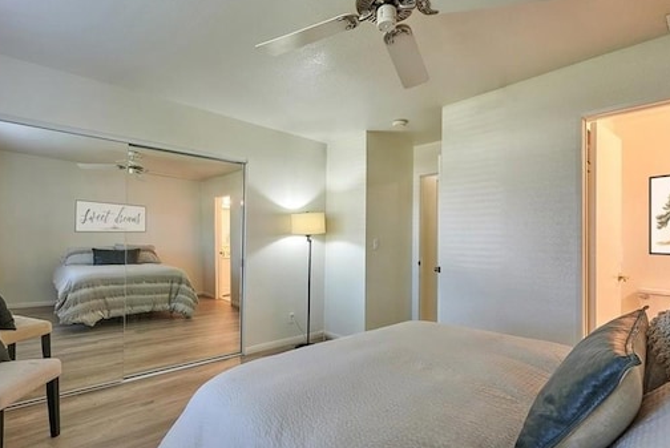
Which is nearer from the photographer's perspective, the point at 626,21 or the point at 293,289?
the point at 626,21

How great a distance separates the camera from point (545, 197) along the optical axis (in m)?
2.70

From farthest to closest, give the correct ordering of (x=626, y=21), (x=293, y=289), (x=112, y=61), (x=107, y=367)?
(x=293, y=289) > (x=107, y=367) > (x=112, y=61) > (x=626, y=21)

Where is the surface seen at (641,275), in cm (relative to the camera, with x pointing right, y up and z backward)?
(307, -52, -368)

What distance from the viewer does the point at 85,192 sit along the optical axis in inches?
122

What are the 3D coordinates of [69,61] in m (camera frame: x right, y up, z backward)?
(-1.88, 1.14, -2.65)

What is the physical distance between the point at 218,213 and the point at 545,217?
3.03 meters

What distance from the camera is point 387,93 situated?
122 inches

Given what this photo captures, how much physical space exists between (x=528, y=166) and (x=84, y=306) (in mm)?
3816

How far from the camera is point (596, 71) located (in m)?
2.50

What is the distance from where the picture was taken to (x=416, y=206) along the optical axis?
4787 millimetres

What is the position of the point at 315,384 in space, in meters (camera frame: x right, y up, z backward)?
(-0.07, -0.55, -1.25)

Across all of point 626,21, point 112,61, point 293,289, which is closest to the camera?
point 626,21

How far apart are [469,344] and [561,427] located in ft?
3.10

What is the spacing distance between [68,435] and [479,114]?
3720mm

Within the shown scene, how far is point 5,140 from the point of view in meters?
2.71

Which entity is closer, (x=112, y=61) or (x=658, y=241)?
(x=112, y=61)

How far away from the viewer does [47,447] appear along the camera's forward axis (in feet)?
6.93

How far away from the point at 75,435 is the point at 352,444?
2.23 metres

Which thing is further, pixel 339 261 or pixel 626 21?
pixel 339 261

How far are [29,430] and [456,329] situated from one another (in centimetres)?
270

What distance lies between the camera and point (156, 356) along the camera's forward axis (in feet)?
11.4

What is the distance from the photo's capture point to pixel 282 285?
4.21 metres
